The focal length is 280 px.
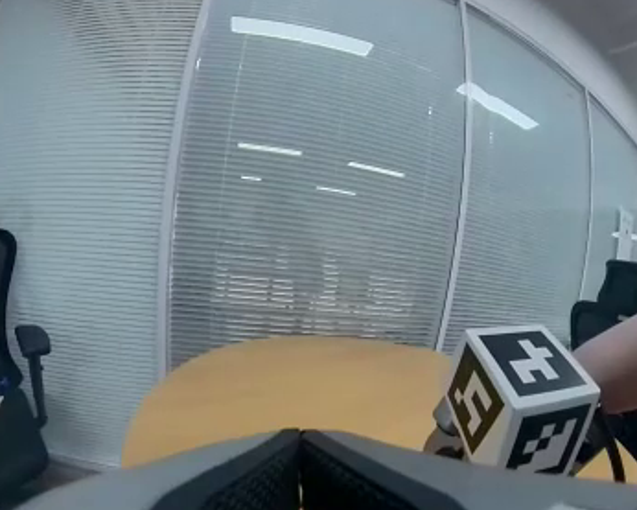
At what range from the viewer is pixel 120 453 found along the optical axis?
2.750 feet

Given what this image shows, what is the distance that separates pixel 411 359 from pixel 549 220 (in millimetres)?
1207

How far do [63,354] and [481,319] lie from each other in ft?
5.959

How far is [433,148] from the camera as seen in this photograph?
43.67 inches

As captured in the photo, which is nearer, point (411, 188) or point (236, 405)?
point (236, 405)

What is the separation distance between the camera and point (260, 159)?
3.137 feet

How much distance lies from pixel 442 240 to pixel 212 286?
931 mm

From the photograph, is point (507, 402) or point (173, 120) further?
point (173, 120)

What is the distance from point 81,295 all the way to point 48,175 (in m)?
0.476

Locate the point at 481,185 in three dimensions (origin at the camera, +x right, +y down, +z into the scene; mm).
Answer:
(727, -327, 1165)

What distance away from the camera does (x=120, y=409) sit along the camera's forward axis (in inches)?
33.26

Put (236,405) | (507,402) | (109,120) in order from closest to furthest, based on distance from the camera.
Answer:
(507,402) → (236,405) → (109,120)

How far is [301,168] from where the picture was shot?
989 millimetres

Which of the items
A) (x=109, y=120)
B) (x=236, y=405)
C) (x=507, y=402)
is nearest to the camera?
(x=507, y=402)

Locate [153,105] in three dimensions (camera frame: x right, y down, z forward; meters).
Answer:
(-0.573, -0.554, 0.858)

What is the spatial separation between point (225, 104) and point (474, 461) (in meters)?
1.121

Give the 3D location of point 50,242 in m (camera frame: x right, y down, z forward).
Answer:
(-0.982, -0.084, 0.776)

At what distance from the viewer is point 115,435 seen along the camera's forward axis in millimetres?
835

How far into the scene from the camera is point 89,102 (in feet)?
2.606

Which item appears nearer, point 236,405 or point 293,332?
point 236,405

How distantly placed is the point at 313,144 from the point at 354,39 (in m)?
0.518

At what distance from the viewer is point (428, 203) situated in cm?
110.9

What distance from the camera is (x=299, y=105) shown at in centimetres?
98.1
